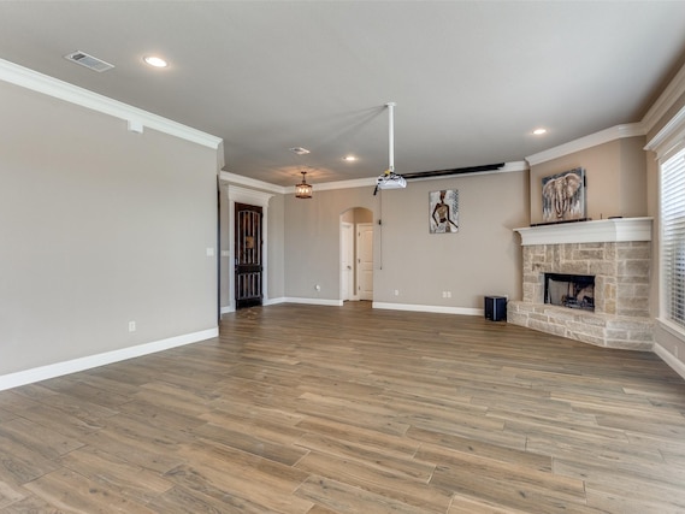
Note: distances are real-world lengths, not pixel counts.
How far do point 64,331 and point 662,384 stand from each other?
235 inches

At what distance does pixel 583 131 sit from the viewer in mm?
4943

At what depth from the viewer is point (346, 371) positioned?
3.79 meters

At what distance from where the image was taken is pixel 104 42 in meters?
2.99

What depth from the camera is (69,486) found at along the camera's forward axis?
199cm

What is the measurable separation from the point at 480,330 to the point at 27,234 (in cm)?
586

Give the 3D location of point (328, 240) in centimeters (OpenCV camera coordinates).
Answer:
(-34, -41, 882)

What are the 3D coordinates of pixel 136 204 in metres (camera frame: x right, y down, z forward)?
(-2.50, -0.65, 4.47)

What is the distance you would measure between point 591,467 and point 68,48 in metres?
4.91

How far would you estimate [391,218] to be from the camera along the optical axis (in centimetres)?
804

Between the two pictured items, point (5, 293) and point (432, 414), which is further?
point (5, 293)

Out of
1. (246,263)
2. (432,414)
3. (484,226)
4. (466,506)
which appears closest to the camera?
(466,506)

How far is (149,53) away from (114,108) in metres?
1.45

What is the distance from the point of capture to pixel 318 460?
7.10 feet

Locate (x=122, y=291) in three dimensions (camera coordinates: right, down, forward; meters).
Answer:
(-2.58, 0.41, 4.31)

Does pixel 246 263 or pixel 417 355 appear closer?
pixel 417 355

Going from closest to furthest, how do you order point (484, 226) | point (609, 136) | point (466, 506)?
point (466, 506) < point (609, 136) < point (484, 226)

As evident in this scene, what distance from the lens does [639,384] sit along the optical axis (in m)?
3.26

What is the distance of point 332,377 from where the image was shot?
3.61 m

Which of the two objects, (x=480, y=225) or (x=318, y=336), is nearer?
(x=318, y=336)

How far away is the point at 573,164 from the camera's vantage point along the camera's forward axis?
547 cm

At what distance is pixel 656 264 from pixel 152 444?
18.5 feet

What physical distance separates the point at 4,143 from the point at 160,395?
274 cm
